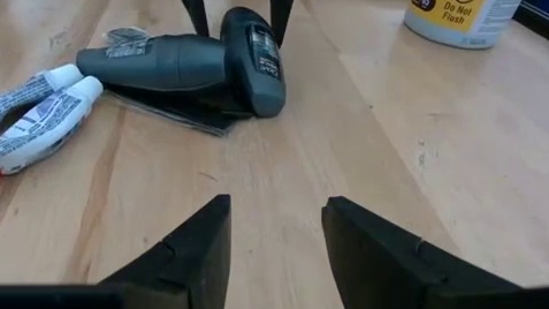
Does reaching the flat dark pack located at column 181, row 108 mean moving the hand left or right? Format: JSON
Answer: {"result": "left"}
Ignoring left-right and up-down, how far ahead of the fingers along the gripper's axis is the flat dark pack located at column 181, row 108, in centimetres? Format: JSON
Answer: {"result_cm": 16.0}
